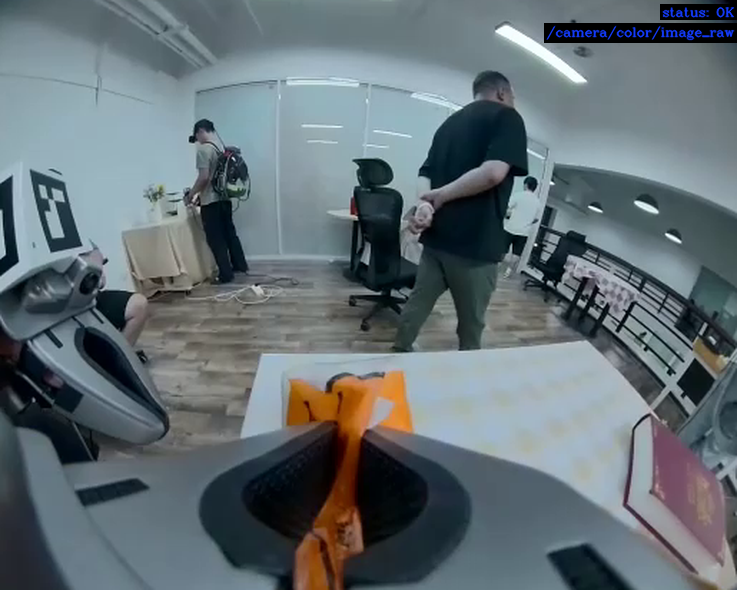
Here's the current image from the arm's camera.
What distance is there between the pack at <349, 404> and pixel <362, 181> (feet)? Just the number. 4.7
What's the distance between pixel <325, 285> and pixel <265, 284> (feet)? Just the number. 2.2
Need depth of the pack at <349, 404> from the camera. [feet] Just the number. 0.3
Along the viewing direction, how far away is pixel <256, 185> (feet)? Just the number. 7.9
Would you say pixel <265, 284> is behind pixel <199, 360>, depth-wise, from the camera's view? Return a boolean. True
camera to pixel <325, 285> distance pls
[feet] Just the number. 7.6
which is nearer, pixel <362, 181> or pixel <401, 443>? pixel <401, 443>
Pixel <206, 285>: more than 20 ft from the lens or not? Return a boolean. False
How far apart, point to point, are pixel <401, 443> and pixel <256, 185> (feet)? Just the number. 10.1
